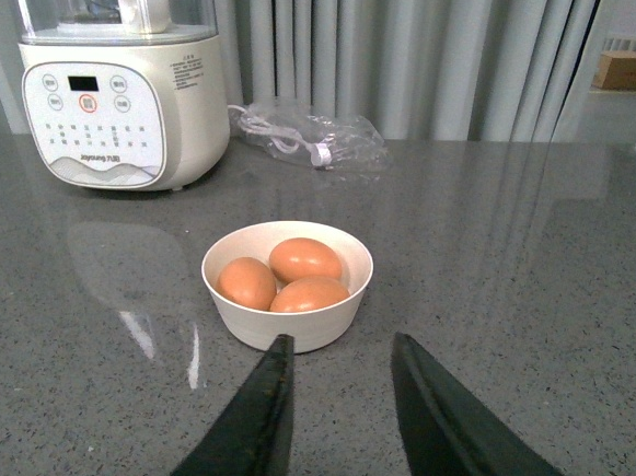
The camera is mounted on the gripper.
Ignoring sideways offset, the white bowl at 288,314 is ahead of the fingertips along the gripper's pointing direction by 0.126 m.
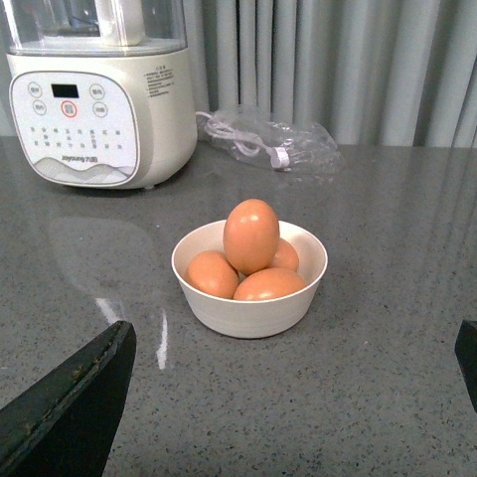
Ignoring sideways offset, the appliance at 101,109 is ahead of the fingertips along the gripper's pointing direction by 0.377 m.
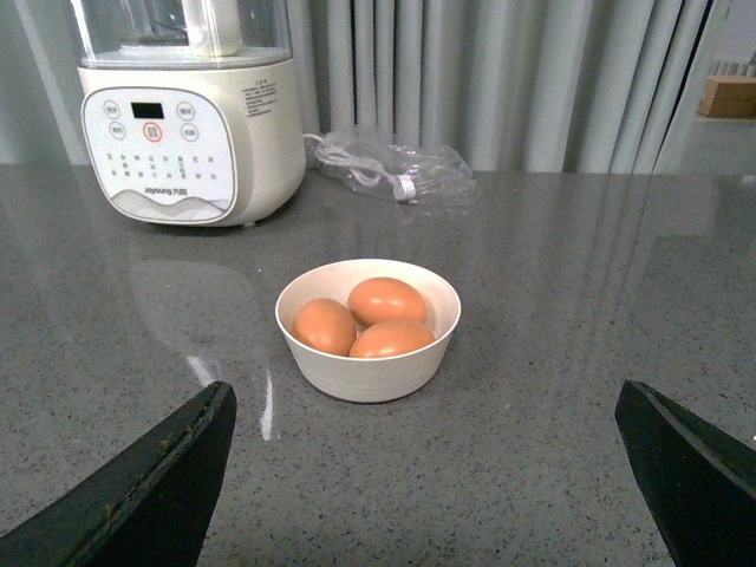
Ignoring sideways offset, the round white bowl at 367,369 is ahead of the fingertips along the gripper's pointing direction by 0.128 m.
